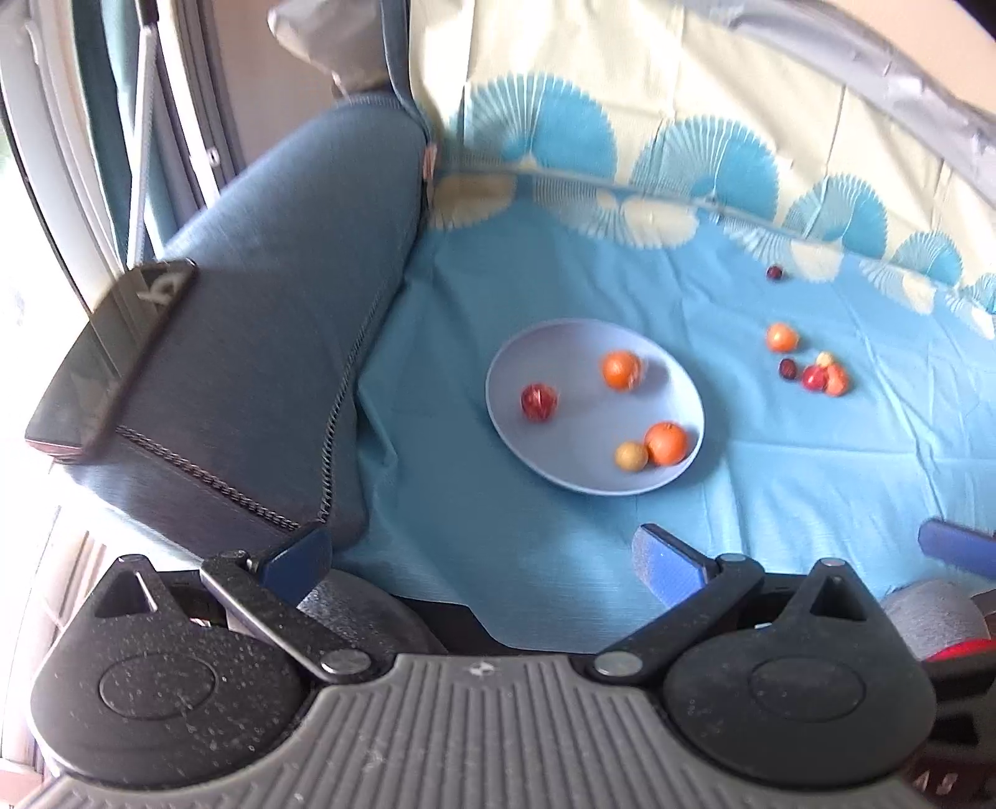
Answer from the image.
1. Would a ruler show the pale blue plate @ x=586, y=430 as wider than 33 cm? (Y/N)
N
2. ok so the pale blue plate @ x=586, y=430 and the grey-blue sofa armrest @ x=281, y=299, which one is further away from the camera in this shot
the pale blue plate
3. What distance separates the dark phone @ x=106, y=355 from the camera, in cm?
21.0 cm
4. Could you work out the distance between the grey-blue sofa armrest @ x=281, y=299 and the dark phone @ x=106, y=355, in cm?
13.2 cm
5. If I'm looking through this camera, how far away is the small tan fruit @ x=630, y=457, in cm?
36.2 cm
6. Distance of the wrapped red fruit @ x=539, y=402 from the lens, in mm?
389 mm
